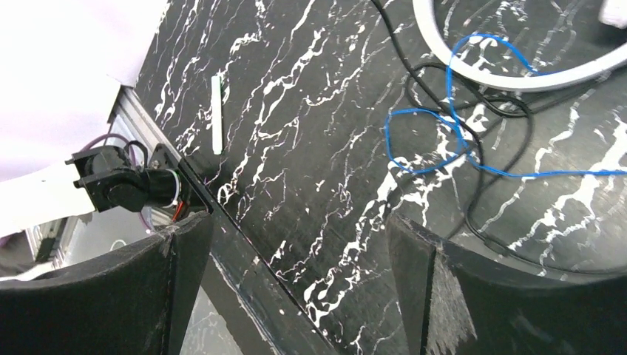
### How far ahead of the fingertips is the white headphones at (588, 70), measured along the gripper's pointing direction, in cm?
11.4 cm

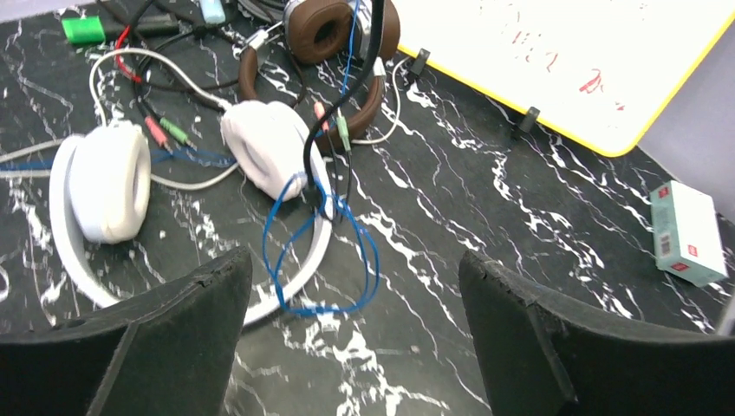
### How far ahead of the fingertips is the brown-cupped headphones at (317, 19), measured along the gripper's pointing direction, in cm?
32.4 cm

